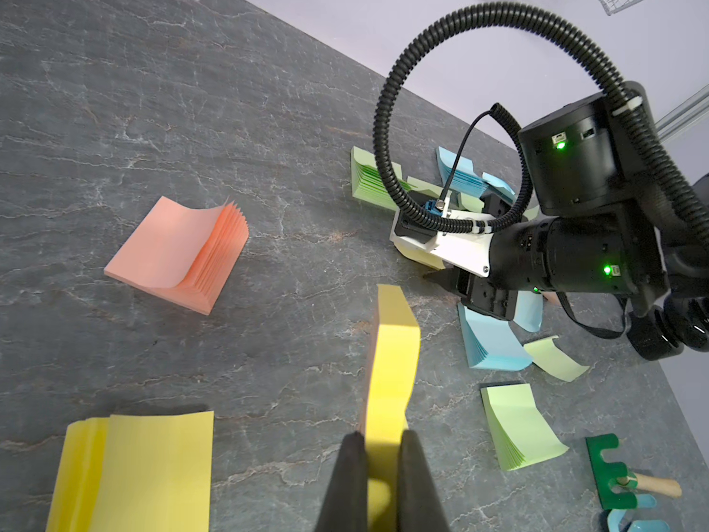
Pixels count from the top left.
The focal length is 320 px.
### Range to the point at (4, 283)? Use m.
The estimated depth of the point at (4, 283) from the camera is 0.218 m.

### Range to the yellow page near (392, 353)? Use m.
The estimated depth of the yellow page near (392, 353) from the camera is 0.082 m.

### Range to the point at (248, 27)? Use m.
The estimated depth of the point at (248, 27) from the camera is 0.459 m.

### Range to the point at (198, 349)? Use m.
The estimated depth of the point at (198, 349) from the camera is 0.250 m.

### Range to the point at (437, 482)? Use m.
The estimated depth of the point at (437, 482) from the camera is 0.284 m.

